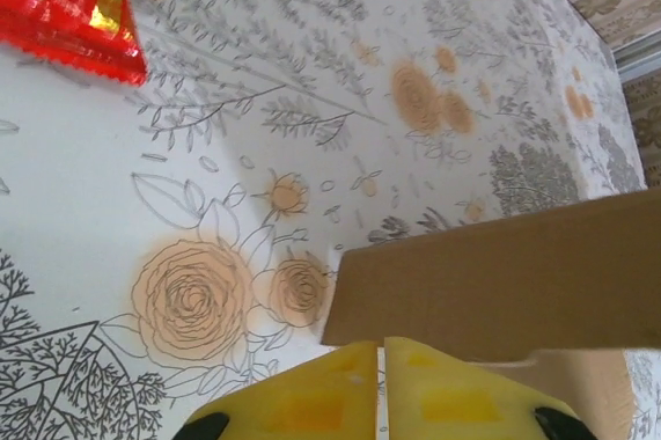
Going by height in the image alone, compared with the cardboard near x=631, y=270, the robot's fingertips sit lower.
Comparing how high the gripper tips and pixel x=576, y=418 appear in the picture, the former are higher.
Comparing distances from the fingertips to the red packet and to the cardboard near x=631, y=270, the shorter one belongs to the cardboard.
